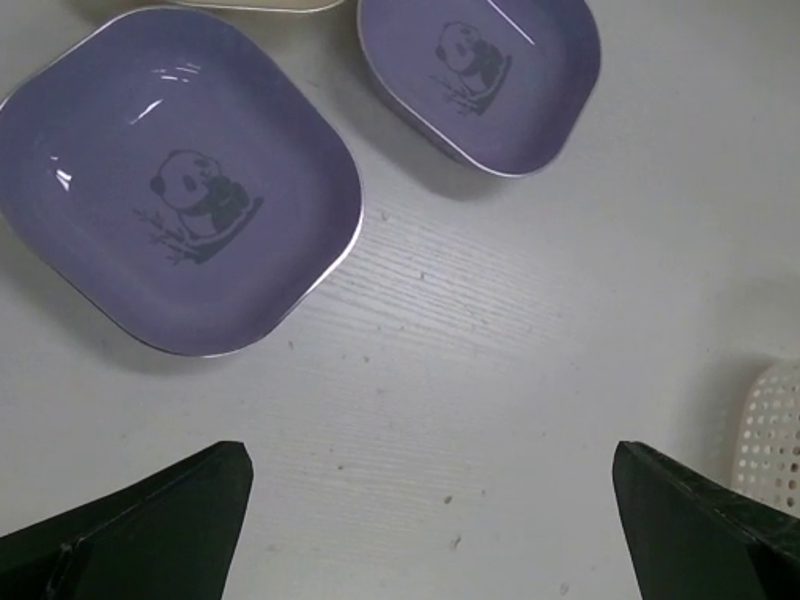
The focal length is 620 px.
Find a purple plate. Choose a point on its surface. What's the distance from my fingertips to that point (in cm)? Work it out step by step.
Where the fingertips would meet: at (429, 454), depth: about 14.9 cm
Purple plate: at (162, 166), depth: about 30.5 cm
Ahead = object depth - fingertip depth = 30.5 - 14.9 = 15.6 cm
Right of the fingertips: about -13.9 cm
Down from the fingertips: about -12.6 cm
Straight-line distance = sqrt(ahead^2 + right^2 + down^2) = sqrt(15.6^2 + (-13.9)^2 + (-12.6)^2) = 24.4 cm
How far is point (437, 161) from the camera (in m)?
0.37
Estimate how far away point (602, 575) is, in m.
0.42
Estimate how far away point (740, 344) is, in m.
0.48
